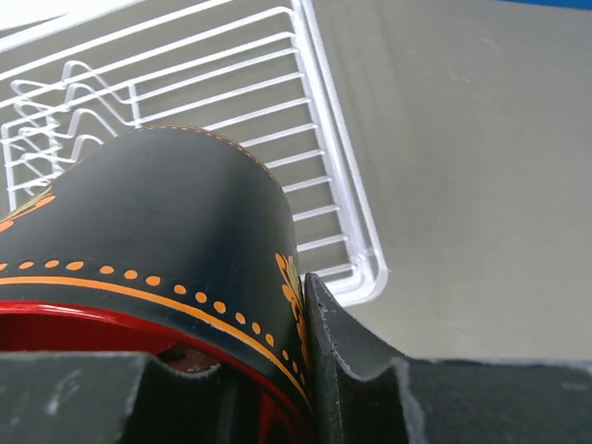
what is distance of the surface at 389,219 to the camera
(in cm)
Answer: The z-distance from the camera to the surface at 389,219 is 39.0 cm.
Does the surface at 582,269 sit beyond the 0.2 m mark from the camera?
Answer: yes
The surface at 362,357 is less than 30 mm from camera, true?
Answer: no
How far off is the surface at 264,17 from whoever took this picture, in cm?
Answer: The surface at 264,17 lies at roughly 44.6 cm from the camera.
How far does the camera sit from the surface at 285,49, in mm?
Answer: The distance between the lens and the surface at 285,49 is 436 mm.
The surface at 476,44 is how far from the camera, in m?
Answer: In this image, the depth of the surface at 476,44 is roughly 0.402 m.
